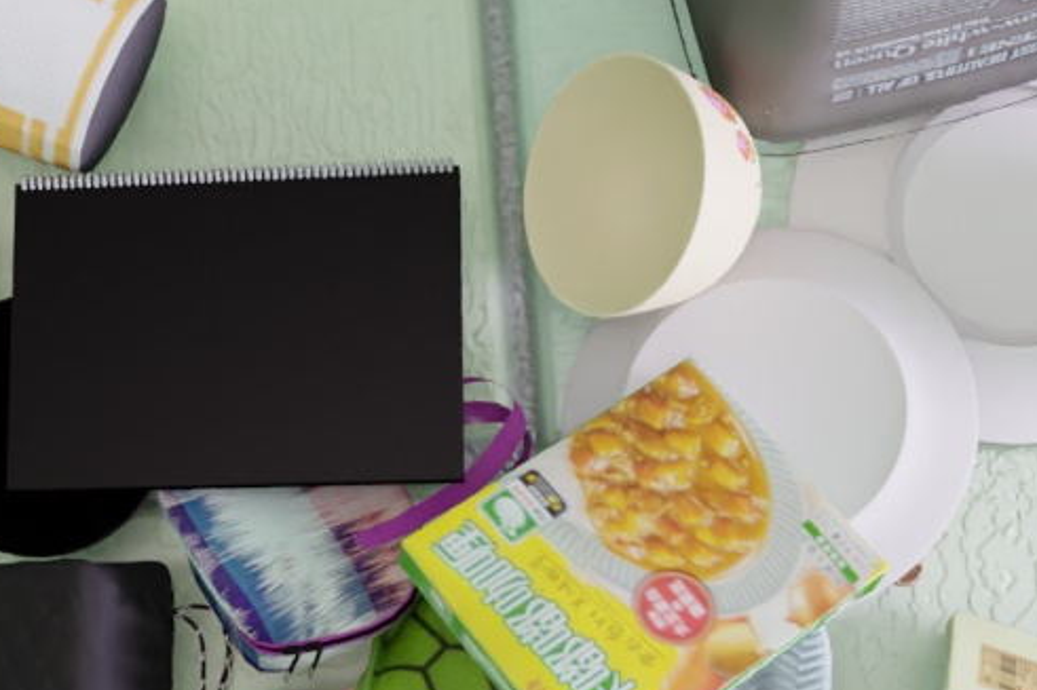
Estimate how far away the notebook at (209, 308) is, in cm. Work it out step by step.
Endpoints: (11, 327), (461, 327)
Actual span ≈ 20.5 cm
Span in pixels = 461 − 11 = 450 px
Focal length ≈ 1940 px
Distance = focal length × actual span ÷ span in pixels = 1940 × 20.5 ÷ 450 = 88.4 cm
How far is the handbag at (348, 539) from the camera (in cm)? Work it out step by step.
Endpoints: (193, 577), (531, 450)
Actual span ≈ 16.8 cm
Span in pixels = √((531 − 193)² + (577 − 450)²) = 361 px
Distance = focal length × actual span ÷ span in pixels = 1940 × 16.8 ÷ 361 = 90.3 cm
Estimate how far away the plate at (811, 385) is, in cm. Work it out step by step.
Endpoints: (590, 327), (966, 498)
Actual span ≈ 18.9 cm
Span in pixels = √((966 − 590)² + (498 − 327)²) = 413 px
Distance = focal length × actual span ÷ span in pixels = 1940 × 18.9 ÷ 413 = 88.8 cm
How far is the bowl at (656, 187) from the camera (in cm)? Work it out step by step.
Endpoints: (640, 53), (640, 314)
Actual span ≈ 12.0 cm
Span in pixels = 314 − 53 = 261 px
Distance = focal length × actual span ÷ span in pixels = 1940 × 12.0 ÷ 261 = 89.2 cm
